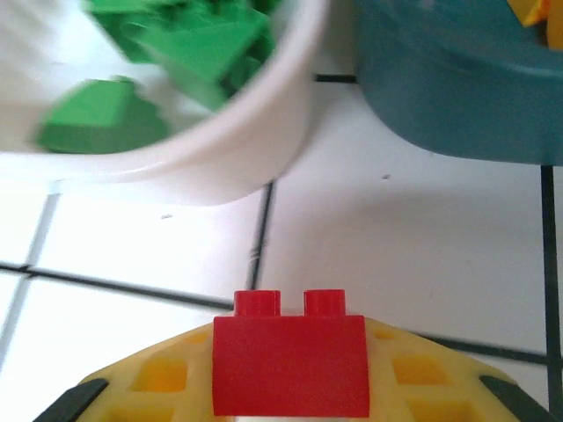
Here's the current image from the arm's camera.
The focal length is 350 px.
Is the surface at [513, 261] more than 6cm from where the picture was taken? (yes/no)
Answer:
Yes
If I'm looking through this camera, how far away is the surface at [480, 206]? Round it.
Answer:
12cm
The surface at [425, 22] nearer to the lens than the surface at [541, 197]? (yes/no)
Answer:
Yes
